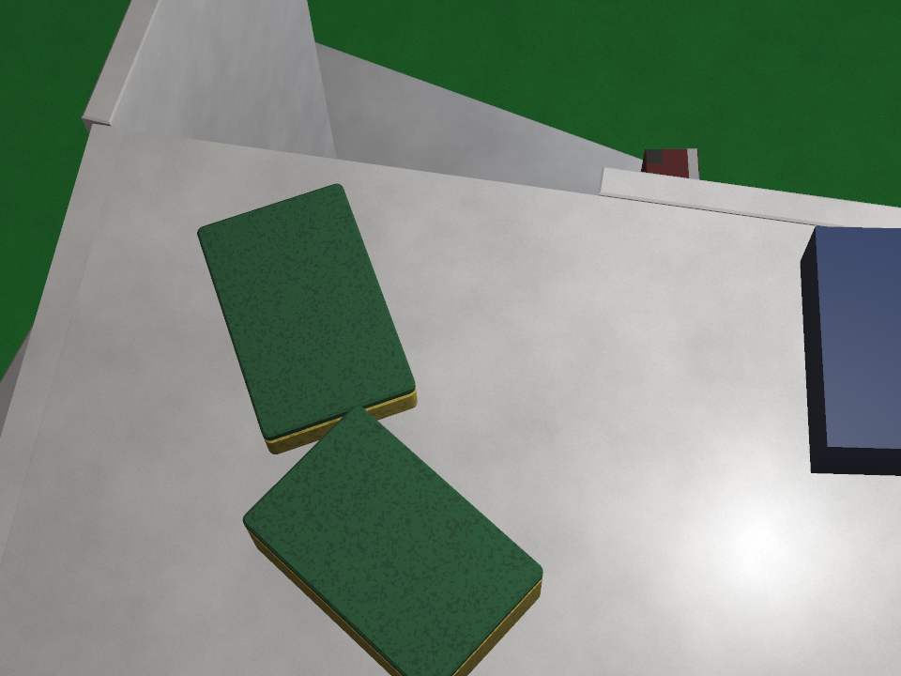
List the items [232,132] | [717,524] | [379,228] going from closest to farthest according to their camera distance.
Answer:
[717,524] < [379,228] < [232,132]

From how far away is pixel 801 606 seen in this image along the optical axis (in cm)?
60.6

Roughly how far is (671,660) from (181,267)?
0.262 meters

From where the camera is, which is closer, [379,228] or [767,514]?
[767,514]

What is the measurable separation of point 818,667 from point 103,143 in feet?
1.232

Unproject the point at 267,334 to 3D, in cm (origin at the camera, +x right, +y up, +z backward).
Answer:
(-7.4, 0.1, -62.8)

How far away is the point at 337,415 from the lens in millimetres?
616

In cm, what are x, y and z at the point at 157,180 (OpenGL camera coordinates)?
(-12.9, 6.9, -68.4)

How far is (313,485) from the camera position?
23.23 inches

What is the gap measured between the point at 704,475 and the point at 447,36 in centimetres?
181.0

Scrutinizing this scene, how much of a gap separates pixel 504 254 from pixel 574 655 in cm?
17.3

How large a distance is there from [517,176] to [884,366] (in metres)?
0.714

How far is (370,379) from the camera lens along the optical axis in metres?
0.620

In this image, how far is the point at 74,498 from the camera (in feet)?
2.066

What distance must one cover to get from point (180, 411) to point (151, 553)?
60mm

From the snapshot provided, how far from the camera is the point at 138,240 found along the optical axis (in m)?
0.673

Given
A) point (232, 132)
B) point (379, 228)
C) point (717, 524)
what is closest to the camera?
point (717, 524)

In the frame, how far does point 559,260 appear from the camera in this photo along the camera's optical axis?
2.181ft

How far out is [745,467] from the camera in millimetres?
628

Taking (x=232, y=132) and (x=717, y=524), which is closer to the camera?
(x=717, y=524)

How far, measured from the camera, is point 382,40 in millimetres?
2359

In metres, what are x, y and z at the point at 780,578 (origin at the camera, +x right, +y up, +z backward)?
(0.129, -0.094, -0.610)
